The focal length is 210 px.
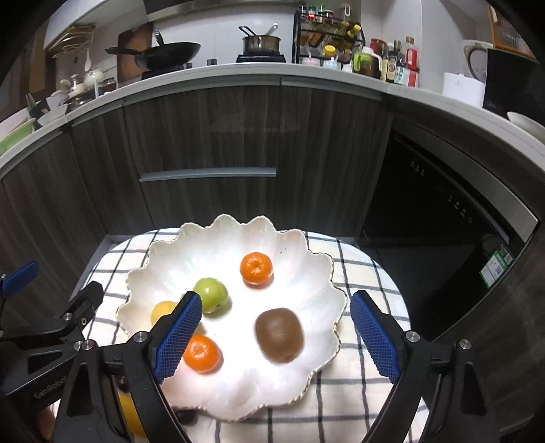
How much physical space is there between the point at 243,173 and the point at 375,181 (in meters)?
0.524

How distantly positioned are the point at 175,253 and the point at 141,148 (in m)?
0.633

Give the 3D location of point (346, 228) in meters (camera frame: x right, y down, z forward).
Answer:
(0.335, -0.029, 0.962)

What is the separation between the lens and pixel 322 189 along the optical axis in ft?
2.691

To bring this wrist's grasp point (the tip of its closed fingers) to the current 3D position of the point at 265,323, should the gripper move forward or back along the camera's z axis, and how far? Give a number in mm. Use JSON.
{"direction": "forward", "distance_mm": 89}

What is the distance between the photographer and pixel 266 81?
541mm

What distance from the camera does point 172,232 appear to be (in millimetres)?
410

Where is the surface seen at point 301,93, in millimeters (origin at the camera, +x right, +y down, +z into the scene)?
(82, -458, 568)

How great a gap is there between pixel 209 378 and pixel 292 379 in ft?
0.334

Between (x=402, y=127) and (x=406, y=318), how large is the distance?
0.584m

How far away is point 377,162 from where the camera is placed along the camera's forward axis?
0.715 metres

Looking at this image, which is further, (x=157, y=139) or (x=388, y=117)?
(x=157, y=139)

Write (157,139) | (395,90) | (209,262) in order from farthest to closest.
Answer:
(157,139)
(395,90)
(209,262)

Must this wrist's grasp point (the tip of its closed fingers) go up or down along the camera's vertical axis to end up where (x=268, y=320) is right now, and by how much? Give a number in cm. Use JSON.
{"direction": "down", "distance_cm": 5.9}

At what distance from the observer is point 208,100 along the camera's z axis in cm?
57.2

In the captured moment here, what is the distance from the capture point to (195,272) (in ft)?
1.039

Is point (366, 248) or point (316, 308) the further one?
point (366, 248)

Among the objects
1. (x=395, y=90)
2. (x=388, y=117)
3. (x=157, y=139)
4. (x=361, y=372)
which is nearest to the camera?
(x=361, y=372)

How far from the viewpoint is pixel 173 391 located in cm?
15.5

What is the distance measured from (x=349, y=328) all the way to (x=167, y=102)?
2.693 feet

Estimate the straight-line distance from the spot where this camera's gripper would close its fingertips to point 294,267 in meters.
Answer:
0.186

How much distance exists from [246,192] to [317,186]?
0.287 metres

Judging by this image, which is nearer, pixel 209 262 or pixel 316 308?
pixel 316 308

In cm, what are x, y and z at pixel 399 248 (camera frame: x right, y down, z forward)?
(41.5, 4.6, 62.1)

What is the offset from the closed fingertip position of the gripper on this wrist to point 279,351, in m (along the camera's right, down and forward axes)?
(0.002, 0.091, 0.076)

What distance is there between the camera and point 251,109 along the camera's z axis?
23.91 inches

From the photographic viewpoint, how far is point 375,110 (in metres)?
0.592
